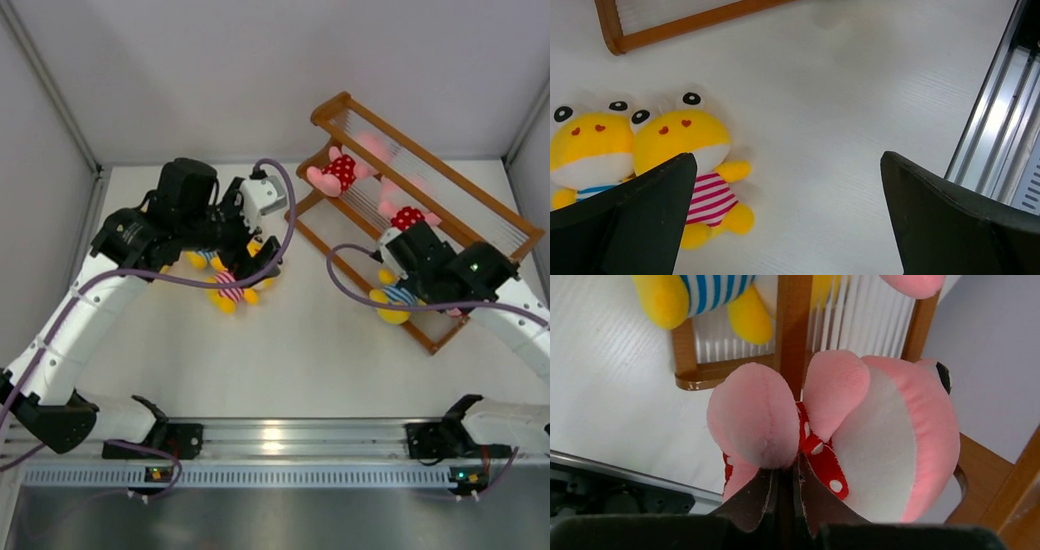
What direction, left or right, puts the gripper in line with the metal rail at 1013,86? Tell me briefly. Going by the photo, right.
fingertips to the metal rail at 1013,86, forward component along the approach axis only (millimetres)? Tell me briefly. Something like 249 millimeters.
